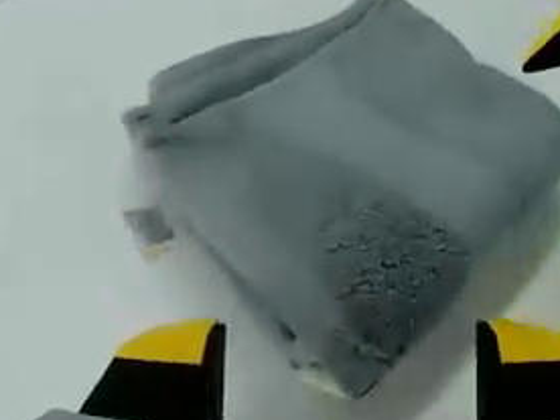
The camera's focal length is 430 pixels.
ok so the folded grey terry towel near (354, 165) and pixel (193, 80), which one is further away from the camera in this shot
Format: JSON
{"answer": "pixel (193, 80)"}

Seen from the camera, which is farther off, pixel (258, 319) or pixel (325, 13)? Format: JSON
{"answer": "pixel (325, 13)"}

How far from the camera would you say pixel (400, 214) is? Measure in inches. Format: JSON
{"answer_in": 5.9}

Give the depth of pixel (481, 104) relative to the camera. Measure in inches. Format: JSON
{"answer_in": 7.5}

